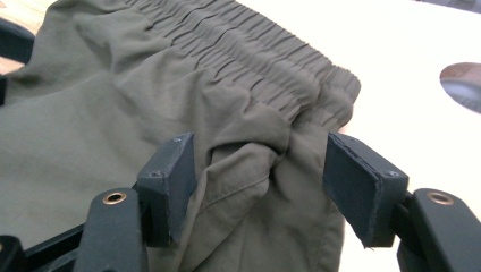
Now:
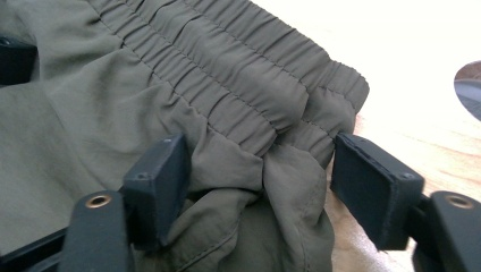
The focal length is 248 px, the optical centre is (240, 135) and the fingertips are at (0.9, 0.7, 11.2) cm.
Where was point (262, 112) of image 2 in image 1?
[292, 92]
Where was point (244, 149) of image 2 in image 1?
[281, 115]
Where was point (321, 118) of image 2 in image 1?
[328, 104]
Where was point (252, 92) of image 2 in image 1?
[284, 77]
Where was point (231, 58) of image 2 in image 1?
[265, 56]
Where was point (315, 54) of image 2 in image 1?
[323, 61]
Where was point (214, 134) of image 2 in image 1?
[256, 103]
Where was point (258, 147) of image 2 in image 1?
[290, 115]
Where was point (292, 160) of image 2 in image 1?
[310, 132]
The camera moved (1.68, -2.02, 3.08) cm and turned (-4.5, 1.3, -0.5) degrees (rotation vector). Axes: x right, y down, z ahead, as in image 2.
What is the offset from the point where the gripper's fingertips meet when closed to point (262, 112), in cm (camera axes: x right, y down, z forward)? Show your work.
Match in image 1: (292, 92)
Lens distortion: small
Corrected for the turn = (292, 92) rotated by (4.5, -1.3, 0.5) degrees = (287, 72)
Shift in y = 72 - 112 = -40 px
Pixels from centre = 72 - 135 = -63 px
Depth = (focal length * move down - pixels from centre * move ahead) / shift = (248 * (-2.02) - (-63) * 3.08) / (-40) = (-500.96 - (-194.04)) / (-40) = -306.92 / (-40) = 7.7 cm
Right of the camera = (x - centre x) * depth / focal length = (262 - 240) * 7.7 / 248 = 0.7 cm
Down from the camera = (y - centre y) * depth / focal length = (112 - 135) * 7.7 / 248 = -0.7 cm
Offset = (right, down, depth) - fingertips = (0.7, -0.7, 7.7) - (0.9, 0.7, 11.2) = (-0.2, -1.4, -3.5) cm
If I closed now, would that point be between the fingertips? no
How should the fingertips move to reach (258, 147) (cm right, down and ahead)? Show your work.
Match in image 1: (290, 115)
Lens distortion: small
Corrected for the turn = (290, 115) rotated by (4.5, -1.3, 0.5) degrees = (285, 96)
Shift in y = 96 - 147 = -51 px
Pixels from centre = 96 - 135 = -39 px
Depth = (focal length * move down - pixels from centre * move ahead) / shift = (248 * (-2.02) - (-39) * 3.08) / (-51) = (-500.96 - (-120.12)) / (-51) = -380.84 / (-51) = 7.5 cm
Right of the camera = (x - centre x) * depth / focal length = (258 - 240) * 7.5 / 248 = 0.5 cm
Down from the camera = (y - centre y) * depth / focal length = (147 - 135) * 7.5 / 248 = 0.4 cm
Offset = (right, down, depth) - fingertips = (0.5, 0.4, 7.5) - (0.9, 0.7, 11.2) = (-0.4, -0.3, -3.7) cm
If I closed now, would that point be between the fingertips? maybe
